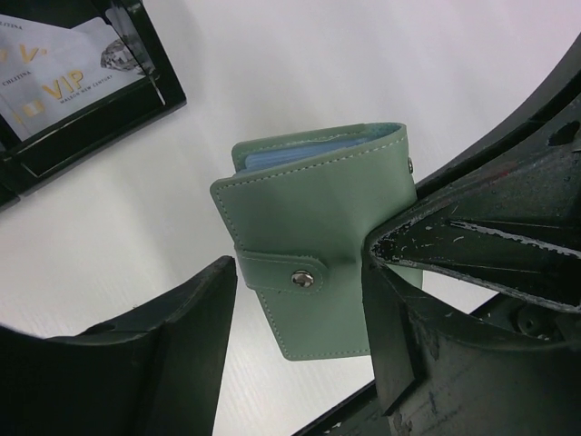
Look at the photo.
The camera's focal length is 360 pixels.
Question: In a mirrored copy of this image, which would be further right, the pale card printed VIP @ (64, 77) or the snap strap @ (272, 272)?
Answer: the pale card printed VIP

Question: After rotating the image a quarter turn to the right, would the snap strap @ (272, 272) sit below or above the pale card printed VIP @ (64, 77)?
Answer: below

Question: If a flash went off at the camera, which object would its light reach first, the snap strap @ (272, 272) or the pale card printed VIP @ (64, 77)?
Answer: the snap strap

